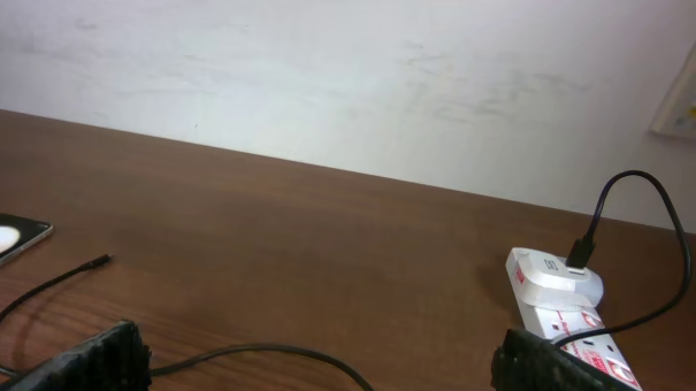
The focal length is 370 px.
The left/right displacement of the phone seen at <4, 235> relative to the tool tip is 328 millimetres left.
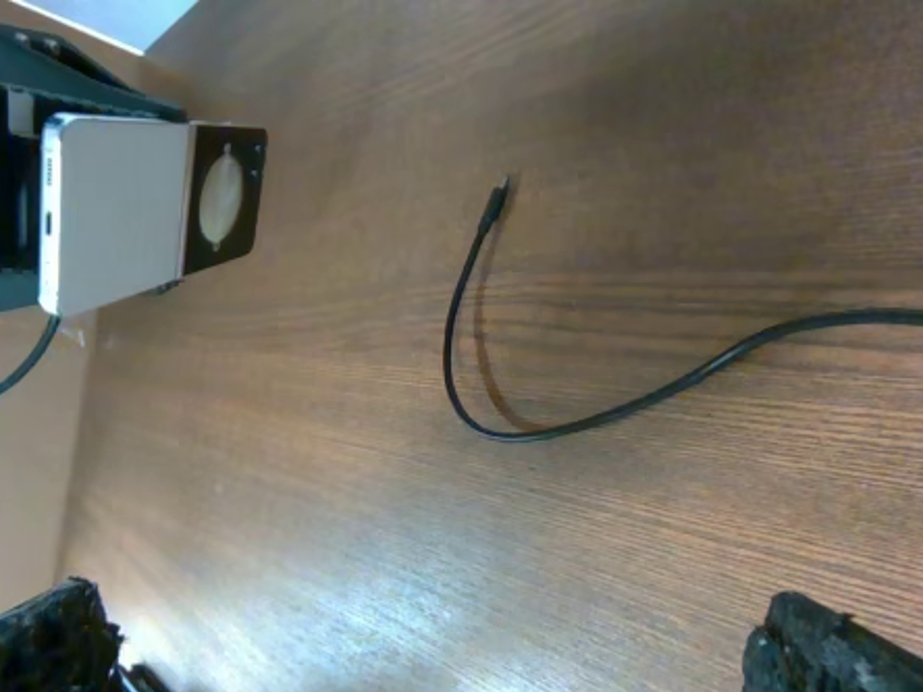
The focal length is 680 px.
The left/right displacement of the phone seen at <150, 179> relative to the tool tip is 119 millimetres left.
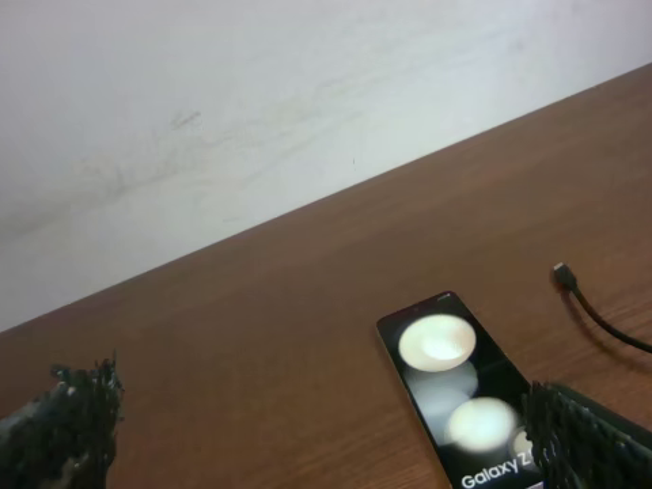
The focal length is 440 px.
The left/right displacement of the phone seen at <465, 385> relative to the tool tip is 87 millimetres right.
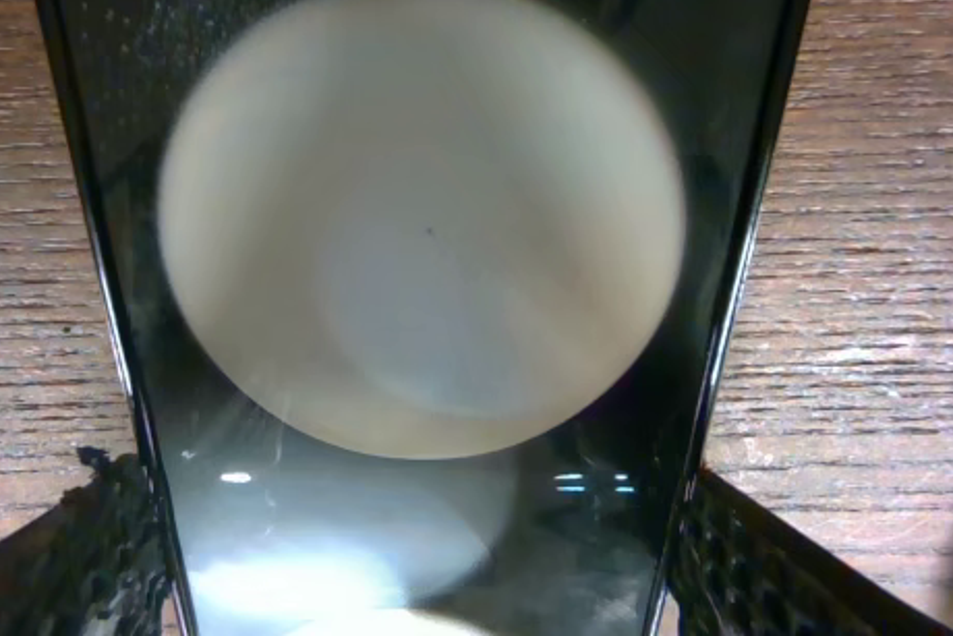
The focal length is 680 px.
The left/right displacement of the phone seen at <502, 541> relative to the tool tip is 10 millimetres right.
